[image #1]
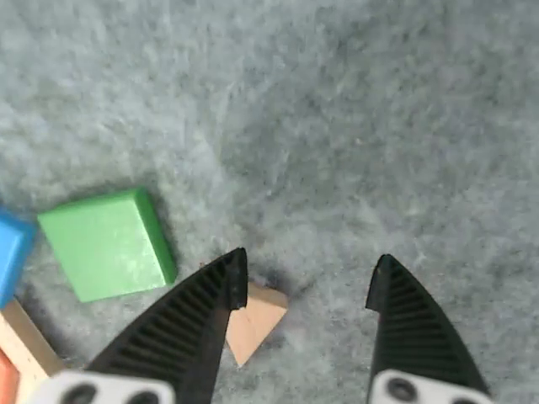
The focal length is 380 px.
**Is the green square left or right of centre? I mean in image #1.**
left

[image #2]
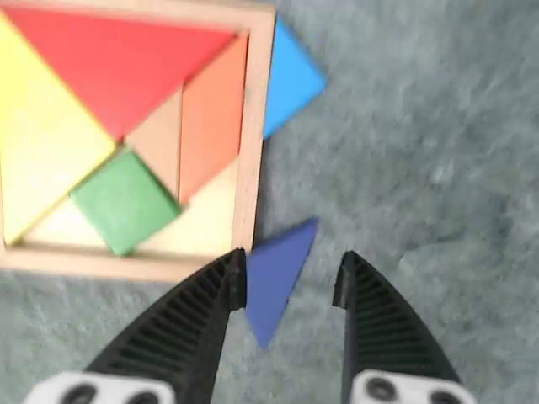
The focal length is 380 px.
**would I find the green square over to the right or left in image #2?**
left

